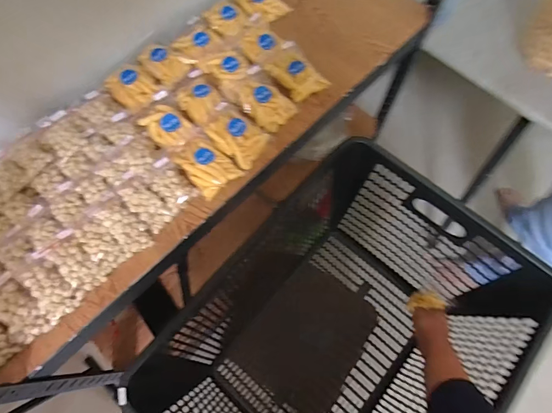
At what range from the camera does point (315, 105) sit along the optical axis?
0.571 metres

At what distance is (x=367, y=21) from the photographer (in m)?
0.639

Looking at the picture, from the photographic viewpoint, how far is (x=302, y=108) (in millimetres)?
569

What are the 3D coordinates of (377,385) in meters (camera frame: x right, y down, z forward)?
(0.213, 0.376, 0.744)

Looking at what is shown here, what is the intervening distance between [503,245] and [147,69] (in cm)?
64.2

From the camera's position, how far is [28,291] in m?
0.446

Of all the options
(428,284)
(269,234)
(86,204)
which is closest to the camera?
(86,204)

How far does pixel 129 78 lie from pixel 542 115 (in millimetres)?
798

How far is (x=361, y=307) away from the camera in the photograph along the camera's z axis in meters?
0.815

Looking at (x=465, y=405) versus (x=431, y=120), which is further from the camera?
(x=431, y=120)

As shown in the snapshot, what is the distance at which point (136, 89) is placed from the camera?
0.558 m

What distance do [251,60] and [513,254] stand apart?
0.525 m

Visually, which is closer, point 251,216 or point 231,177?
point 231,177

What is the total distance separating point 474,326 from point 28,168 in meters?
0.774

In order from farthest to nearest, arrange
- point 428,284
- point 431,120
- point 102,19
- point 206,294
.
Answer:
point 431,120
point 428,284
point 102,19
point 206,294

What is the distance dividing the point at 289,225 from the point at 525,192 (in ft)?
3.328

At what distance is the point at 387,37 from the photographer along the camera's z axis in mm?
628

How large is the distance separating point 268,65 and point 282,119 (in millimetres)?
99

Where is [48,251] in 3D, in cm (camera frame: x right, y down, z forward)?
(-29.2, 5.7, 45.5)

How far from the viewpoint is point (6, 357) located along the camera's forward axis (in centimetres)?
43.1

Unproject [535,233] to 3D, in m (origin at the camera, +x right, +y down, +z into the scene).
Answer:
(0.680, 0.071, 0.930)

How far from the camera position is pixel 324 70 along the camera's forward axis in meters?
0.597

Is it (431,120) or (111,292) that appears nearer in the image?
(111,292)
